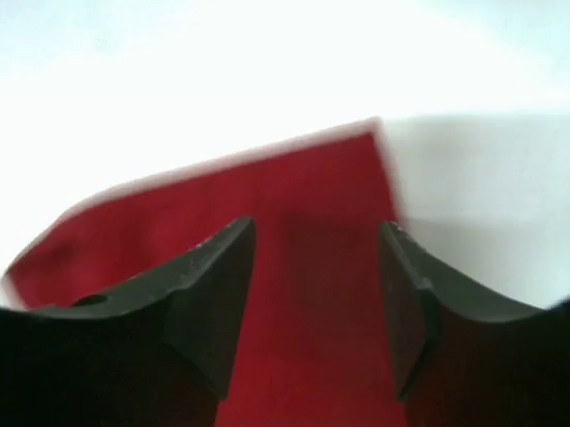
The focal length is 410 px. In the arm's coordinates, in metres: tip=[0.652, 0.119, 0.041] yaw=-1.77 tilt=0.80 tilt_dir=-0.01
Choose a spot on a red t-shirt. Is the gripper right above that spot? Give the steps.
Red t-shirt: at (206, 200)
Spot straight below the gripper: (324, 221)
Error right in the image ≈ -0.053 m
Error up in the image ≈ 0.007 m
Image right, in the arm's axes = (cos(yaw), sin(yaw)) = (cos(-1.77), sin(-1.77)) = (-0.198, -0.980)
Image up, in the arm's axes = (-sin(yaw), cos(yaw)) = (0.980, -0.198)
Move = error right × image right + error up × image up = -0.053 × (-0.198, -0.980) + 0.007 × (0.980, -0.198) = (0.017, 0.051) m
Goal = tip + move = (0.652, 0.119) + (0.017, 0.051) = (0.669, 0.170) m
Length of the move = √(0.017² + 0.051²) = 0.054 m
Lined up (within 0.02 m)? 0.054 ≥ 0.02, so no
